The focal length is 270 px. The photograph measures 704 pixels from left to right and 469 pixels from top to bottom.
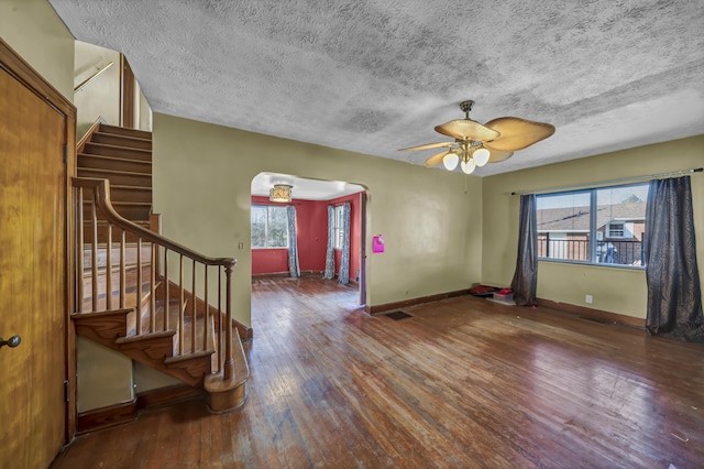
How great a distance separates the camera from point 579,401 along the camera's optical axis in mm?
2098

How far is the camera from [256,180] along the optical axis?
5.23 meters

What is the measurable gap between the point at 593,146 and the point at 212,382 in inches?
208

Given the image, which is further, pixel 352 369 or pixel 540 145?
pixel 540 145

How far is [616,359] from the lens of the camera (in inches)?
110

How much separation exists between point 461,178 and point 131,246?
5.38 metres

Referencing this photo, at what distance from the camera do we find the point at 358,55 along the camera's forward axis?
72.8 inches

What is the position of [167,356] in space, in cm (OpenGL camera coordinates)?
(-136, -89, -196)

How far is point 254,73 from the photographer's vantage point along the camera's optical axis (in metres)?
2.10

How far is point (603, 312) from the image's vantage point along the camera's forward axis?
4.07m

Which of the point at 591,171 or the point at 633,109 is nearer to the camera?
the point at 633,109

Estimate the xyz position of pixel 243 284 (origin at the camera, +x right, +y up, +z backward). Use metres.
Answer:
(-1.32, -0.61, -3.24)

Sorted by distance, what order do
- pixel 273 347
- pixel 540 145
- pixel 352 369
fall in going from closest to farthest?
pixel 352 369, pixel 273 347, pixel 540 145

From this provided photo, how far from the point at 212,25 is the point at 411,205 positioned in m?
3.80

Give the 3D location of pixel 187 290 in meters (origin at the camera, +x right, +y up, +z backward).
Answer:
(-1.77, -0.60, -2.86)

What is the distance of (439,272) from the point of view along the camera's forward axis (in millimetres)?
5184

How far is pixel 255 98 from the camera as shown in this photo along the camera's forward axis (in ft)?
8.12

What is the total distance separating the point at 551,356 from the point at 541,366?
1.07ft

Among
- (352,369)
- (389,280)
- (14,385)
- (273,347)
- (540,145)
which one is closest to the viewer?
(14,385)

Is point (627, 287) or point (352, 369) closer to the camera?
point (352, 369)

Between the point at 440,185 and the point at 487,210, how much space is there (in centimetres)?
131

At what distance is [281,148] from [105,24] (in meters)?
1.93

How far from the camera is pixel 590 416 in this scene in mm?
1922
